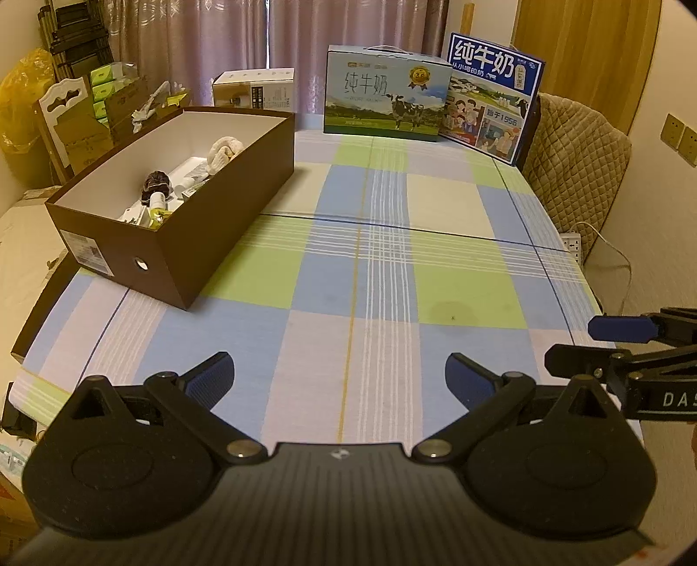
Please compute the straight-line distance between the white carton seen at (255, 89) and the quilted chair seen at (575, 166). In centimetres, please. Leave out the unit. 88.3
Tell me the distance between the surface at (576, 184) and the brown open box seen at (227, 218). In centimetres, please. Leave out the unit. 95.3
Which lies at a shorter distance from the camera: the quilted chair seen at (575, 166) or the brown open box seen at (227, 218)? brown open box
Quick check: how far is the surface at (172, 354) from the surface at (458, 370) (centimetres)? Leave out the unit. 29.4
